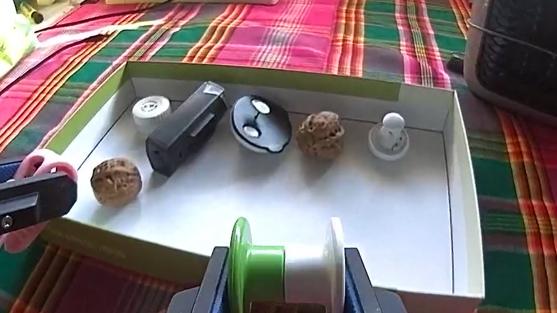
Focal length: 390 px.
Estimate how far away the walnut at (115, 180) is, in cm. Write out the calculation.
Physical span ≈ 2.7 cm
Edges: (108, 159), (124, 205)
Span in pixels = √((124 - 108)² + (205 - 159)²) = 49 px
Depth = focal length · physical span / span in pixels = 390 · 2.7 / 49 = 21.5 cm
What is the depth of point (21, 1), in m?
0.534
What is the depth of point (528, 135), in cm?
25.2
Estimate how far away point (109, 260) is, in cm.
18.3
